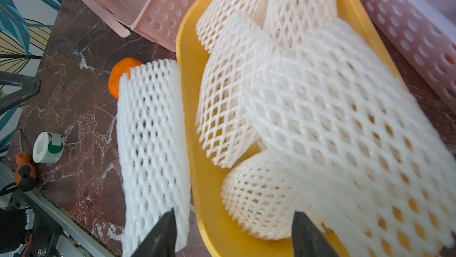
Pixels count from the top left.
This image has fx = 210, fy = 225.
where's the yellow tray at (229, 248) from the tool tip, lateral vertical and depth
Use metres. To bring the fingertips to the yellow tray at (229, 248), the gripper must move 0.003 metres to the left, 0.079 metres down and 0.036 metres forward.
